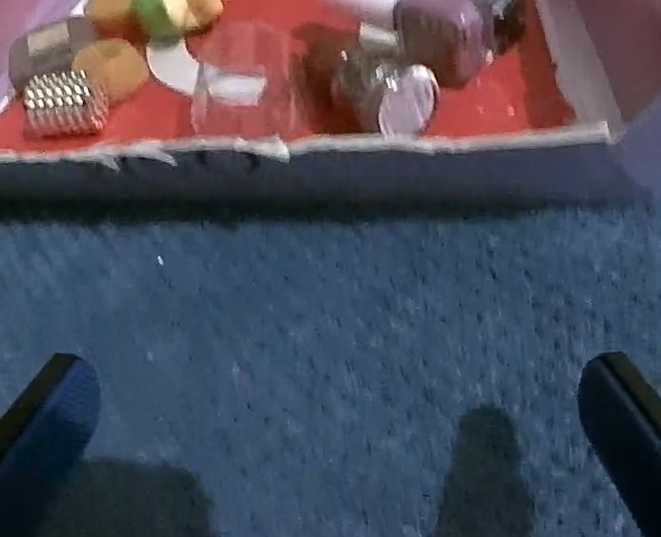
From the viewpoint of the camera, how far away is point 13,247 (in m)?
0.199

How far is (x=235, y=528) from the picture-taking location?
13.5 cm

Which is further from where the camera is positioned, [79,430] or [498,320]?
[498,320]

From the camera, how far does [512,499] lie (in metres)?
0.130

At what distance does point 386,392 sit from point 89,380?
0.254 ft

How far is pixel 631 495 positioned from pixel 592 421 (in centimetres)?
2.0

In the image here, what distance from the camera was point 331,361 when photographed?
160mm

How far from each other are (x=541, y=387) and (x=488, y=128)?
100mm

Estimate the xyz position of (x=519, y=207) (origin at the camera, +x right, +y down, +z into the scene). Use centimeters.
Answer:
(6.1, -1.9, 18.1)

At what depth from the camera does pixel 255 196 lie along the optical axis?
0.611 ft

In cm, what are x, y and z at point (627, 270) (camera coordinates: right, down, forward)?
(9.0, 0.3, 16.2)

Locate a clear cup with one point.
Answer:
[245,83]

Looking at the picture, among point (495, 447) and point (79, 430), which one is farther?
point (495, 447)

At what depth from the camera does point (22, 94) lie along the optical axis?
0.249m

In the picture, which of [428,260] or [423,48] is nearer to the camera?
[428,260]

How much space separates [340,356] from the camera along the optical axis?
160 millimetres

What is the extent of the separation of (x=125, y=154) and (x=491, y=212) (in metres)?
0.114

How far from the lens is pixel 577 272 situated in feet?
0.539
